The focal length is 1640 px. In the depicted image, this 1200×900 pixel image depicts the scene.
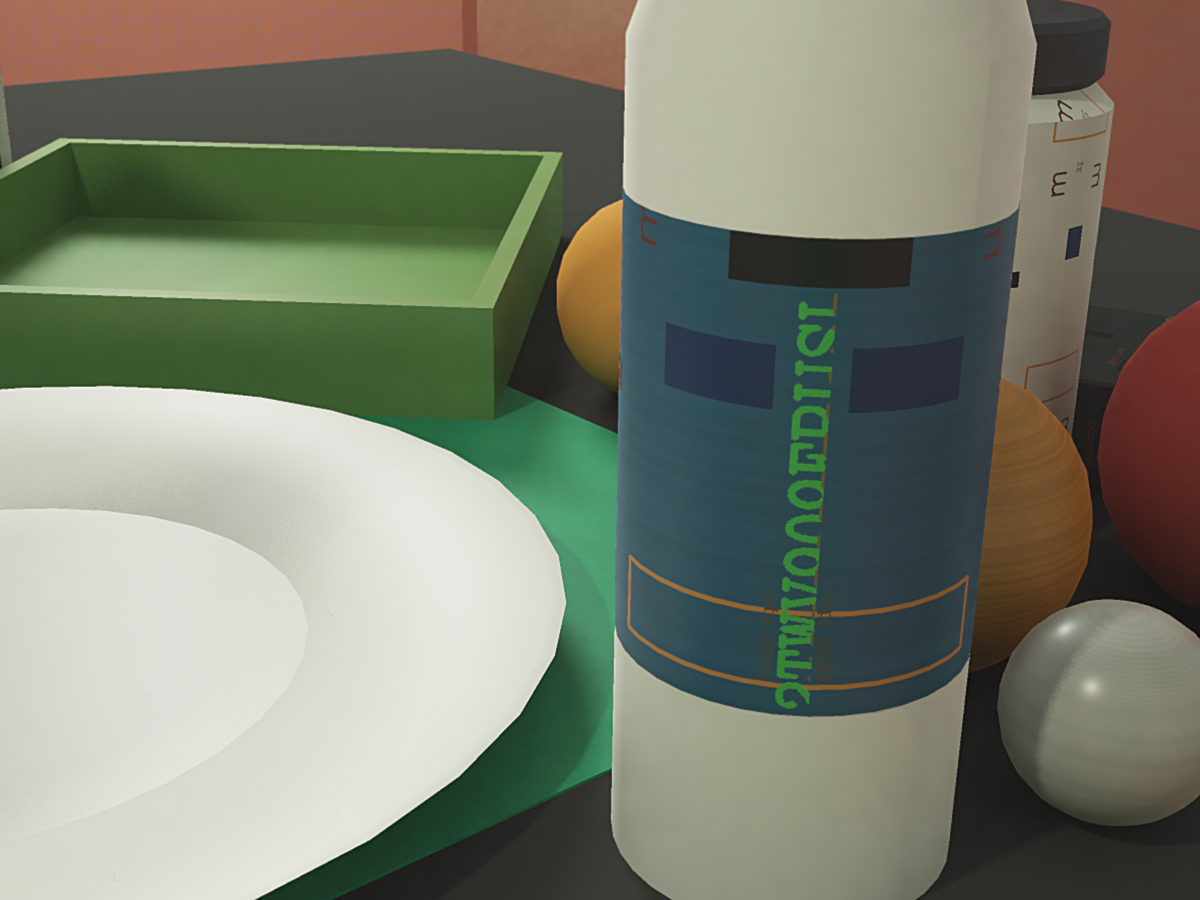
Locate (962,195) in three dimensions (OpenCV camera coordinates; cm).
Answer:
(5.0, -3.5, 22.7)

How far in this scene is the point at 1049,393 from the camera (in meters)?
0.38

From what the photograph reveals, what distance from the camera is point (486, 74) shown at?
1.07 m

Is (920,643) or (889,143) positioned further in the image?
(920,643)

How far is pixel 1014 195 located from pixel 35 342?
1.086 ft

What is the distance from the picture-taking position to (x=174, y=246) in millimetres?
645

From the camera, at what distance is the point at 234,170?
67.7 cm

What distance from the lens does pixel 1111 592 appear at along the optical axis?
0.38 metres

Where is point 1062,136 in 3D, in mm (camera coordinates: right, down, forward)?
(100, -67, 354)

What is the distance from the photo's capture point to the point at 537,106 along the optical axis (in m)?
0.97

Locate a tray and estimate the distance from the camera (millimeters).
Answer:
(276, 247), 646 millimeters

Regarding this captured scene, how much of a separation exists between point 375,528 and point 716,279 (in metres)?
0.17

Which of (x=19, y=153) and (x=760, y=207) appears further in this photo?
(x=19, y=153)

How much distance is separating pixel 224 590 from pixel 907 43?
0.698 feet

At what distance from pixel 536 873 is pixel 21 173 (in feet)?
1.47

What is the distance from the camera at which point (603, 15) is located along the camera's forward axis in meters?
2.93

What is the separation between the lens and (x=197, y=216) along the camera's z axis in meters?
0.69

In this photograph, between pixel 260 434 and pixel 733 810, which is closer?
pixel 733 810
